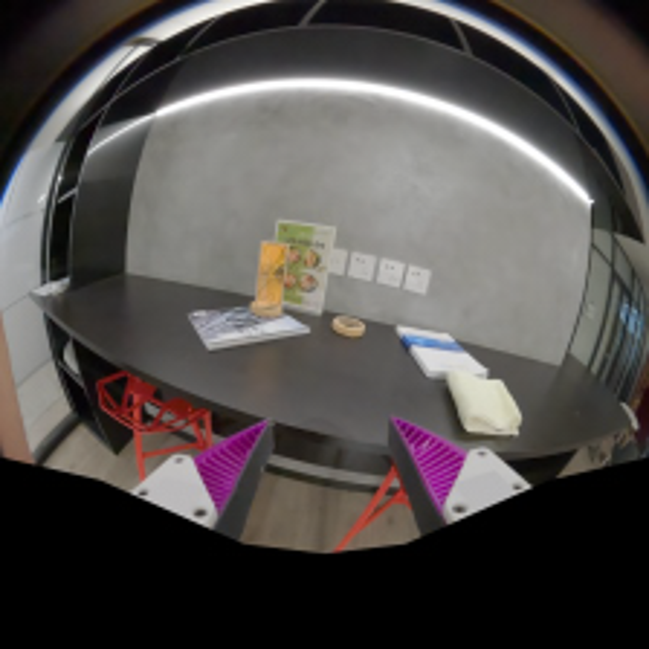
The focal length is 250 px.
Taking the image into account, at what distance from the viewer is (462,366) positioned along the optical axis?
634 mm

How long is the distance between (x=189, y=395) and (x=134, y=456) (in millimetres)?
1277

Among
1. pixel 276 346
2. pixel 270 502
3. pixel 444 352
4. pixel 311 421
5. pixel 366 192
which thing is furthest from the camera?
pixel 270 502

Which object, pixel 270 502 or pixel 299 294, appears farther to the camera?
pixel 270 502

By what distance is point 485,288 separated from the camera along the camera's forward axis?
0.826 meters

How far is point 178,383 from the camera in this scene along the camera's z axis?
0.405 meters

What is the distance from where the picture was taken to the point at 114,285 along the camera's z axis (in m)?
0.839

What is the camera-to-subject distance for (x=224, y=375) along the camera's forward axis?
18.32 inches

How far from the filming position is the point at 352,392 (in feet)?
1.613

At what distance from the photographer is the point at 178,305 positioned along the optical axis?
758 millimetres

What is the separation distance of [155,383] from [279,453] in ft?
3.139

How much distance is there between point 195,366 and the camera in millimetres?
471

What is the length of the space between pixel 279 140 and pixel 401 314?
0.813m

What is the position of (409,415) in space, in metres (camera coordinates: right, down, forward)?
(0.162, 0.175, 0.443)

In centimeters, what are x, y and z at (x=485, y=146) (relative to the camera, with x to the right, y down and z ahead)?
(63.5, -70.3, 64.5)

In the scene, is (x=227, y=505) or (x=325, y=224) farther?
(x=325, y=224)

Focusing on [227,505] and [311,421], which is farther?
[311,421]

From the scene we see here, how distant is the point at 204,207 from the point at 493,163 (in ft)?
3.910

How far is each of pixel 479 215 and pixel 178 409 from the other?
125.2cm

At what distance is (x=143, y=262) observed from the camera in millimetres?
1003

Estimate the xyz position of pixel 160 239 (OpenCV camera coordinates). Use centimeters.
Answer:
(-76.6, -39.5, 95.1)

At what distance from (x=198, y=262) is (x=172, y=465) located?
1051 mm

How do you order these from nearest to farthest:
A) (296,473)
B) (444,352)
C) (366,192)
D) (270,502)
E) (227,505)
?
(227,505)
(444,352)
(366,192)
(270,502)
(296,473)
